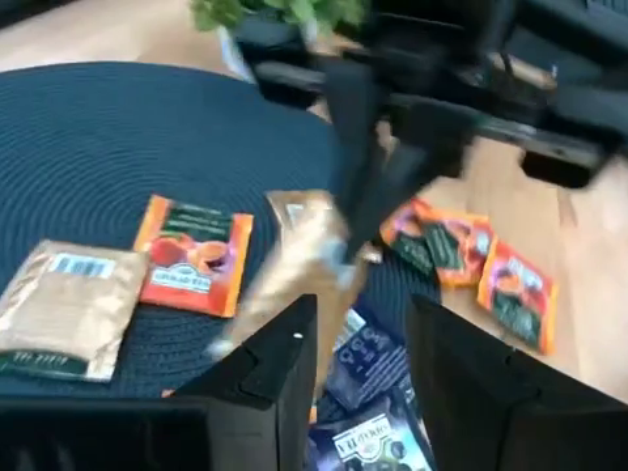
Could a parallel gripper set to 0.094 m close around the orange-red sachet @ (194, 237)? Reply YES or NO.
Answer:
YES
